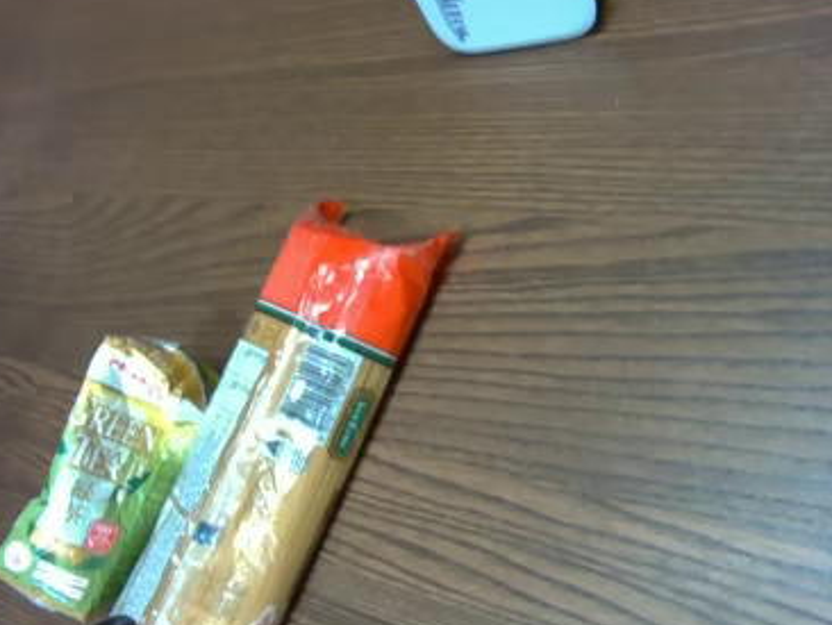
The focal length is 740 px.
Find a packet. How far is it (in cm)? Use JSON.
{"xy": [67, 555], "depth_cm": 34.3}
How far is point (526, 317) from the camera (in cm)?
33.2
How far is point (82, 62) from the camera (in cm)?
56.0
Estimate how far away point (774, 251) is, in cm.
29.2
